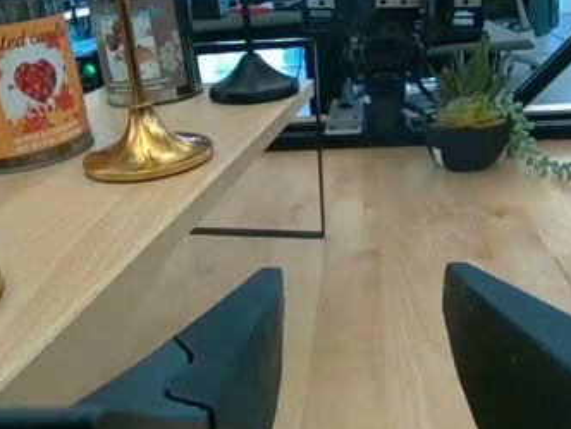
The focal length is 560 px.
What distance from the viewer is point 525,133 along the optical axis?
62.0cm

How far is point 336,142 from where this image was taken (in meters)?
0.760

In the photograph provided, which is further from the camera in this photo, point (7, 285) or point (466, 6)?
point (466, 6)

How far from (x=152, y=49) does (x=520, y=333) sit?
37.9cm

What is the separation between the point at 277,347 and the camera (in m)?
0.097

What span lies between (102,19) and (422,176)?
15.27 inches

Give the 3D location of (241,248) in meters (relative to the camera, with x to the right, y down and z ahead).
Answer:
(-0.040, 0.031, 0.520)

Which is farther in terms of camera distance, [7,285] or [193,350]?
[7,285]

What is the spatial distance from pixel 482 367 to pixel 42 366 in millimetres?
119

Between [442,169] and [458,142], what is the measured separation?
0.147 feet

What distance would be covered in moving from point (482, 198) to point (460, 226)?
71 mm

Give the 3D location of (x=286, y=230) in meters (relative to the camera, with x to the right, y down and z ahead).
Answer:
(0.001, 0.014, 0.543)

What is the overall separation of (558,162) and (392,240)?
0.241 metres

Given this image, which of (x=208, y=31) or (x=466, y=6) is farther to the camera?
(x=208, y=31)

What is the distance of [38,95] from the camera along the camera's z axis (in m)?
0.293

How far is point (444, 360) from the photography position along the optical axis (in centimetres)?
35.5

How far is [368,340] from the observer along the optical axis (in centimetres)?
38.1

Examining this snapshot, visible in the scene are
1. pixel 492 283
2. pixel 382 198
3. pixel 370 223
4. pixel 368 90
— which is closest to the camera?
pixel 492 283

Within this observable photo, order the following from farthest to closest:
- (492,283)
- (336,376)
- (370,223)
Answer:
(370,223) > (336,376) > (492,283)

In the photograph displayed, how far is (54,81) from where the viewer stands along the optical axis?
0.299 m

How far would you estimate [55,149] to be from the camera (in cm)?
30.6

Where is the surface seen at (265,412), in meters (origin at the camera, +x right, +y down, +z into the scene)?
(-0.003, 0.031, 0.089)

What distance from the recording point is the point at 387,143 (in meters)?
0.749
